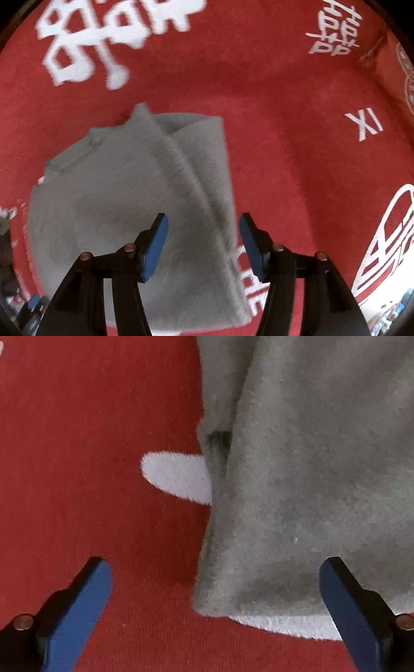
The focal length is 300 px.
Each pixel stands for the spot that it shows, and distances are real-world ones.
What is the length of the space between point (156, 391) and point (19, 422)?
10.0cm

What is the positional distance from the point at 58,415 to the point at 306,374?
0.16 m

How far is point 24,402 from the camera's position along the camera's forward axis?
174 millimetres

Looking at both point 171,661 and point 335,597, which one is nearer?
point 335,597

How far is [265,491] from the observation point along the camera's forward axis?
0.504 ft

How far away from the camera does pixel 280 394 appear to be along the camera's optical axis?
0.16 metres

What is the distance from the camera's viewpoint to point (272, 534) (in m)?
0.15

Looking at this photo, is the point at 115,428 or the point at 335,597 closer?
the point at 335,597

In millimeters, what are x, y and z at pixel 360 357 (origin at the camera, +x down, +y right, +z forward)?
(-97, 105, 167)

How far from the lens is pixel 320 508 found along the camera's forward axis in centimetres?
15.3

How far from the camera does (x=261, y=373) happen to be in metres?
0.16

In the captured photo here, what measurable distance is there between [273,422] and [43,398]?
151mm

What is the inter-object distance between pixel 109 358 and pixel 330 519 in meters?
0.17

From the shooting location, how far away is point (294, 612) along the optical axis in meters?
0.15

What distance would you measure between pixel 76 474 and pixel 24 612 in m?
0.10

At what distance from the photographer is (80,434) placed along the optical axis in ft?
0.55

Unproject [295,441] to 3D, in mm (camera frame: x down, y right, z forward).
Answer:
(-34, 48, 157)

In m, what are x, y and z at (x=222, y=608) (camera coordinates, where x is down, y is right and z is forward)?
(0.053, 0.008, 0.147)

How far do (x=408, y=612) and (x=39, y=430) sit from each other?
0.845 ft

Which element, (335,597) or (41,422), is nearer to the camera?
(335,597)

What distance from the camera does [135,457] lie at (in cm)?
16.5
